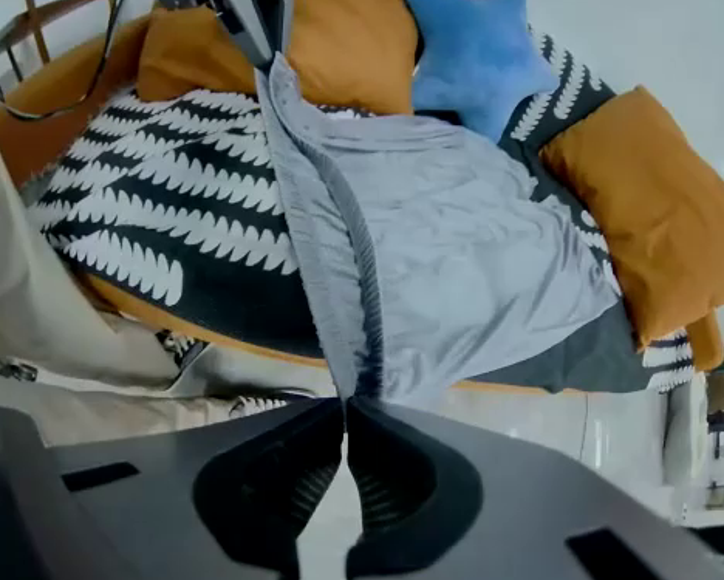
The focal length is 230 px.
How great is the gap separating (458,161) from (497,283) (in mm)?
217

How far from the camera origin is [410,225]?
0.885ft

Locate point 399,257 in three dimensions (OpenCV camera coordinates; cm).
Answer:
(4.1, -3.5, 25.1)

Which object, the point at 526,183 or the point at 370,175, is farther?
the point at 526,183

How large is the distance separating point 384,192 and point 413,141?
0.456 feet

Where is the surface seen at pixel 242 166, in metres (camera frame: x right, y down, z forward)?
(-0.134, -0.140, 0.224)

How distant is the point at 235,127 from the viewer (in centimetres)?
26.1

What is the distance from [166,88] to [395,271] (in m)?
0.489

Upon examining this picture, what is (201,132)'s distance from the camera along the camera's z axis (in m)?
0.251

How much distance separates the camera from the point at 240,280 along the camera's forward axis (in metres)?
0.201

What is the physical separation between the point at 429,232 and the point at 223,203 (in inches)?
9.26

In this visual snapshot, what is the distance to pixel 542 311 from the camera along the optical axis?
0.273m

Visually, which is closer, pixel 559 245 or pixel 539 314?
pixel 539 314

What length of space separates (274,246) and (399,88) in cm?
34.6

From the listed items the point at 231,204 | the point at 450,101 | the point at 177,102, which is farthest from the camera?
the point at 450,101

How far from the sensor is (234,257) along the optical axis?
20.4 cm

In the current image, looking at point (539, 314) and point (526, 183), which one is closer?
point (539, 314)

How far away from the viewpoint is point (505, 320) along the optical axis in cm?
25.5

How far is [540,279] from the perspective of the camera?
0.292 meters

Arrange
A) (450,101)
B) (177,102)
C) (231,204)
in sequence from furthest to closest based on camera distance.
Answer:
(450,101), (177,102), (231,204)

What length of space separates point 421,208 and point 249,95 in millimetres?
343

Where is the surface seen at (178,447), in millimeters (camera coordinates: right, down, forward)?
(-55, 50, 52)

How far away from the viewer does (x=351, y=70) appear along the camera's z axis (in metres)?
0.286
